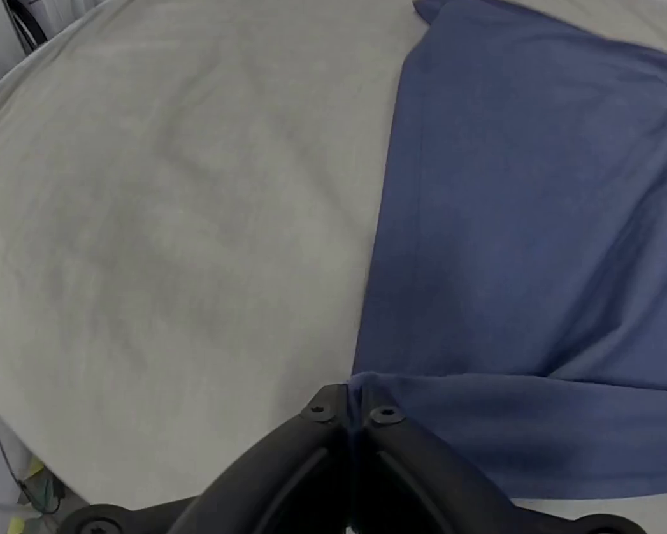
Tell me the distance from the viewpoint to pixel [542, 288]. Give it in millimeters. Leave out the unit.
147

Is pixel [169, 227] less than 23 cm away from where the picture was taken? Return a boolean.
true

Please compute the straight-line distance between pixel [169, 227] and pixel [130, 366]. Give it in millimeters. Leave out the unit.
77

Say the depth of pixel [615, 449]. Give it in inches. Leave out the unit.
4.4

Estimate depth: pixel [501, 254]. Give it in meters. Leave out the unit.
0.159

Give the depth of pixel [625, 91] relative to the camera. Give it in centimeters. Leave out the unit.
21.6

